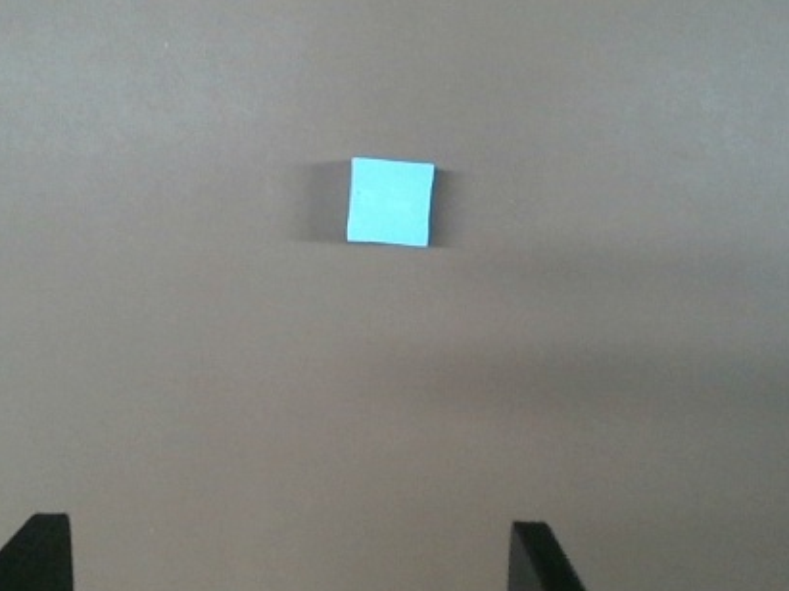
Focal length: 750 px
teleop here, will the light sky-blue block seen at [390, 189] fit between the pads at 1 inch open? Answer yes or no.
no
